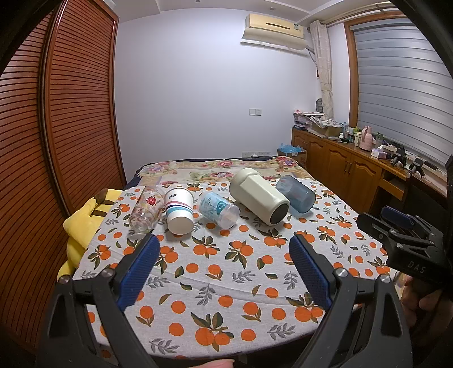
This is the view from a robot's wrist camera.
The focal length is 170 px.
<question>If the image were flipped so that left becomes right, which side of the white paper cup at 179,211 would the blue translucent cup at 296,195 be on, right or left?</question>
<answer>Left</answer>
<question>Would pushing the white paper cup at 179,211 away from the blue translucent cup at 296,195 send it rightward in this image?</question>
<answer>No</answer>
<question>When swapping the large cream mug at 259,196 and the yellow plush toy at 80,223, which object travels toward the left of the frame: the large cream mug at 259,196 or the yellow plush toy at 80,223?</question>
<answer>The large cream mug</answer>
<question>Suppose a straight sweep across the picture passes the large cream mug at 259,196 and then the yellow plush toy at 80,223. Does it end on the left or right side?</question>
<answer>Left</answer>
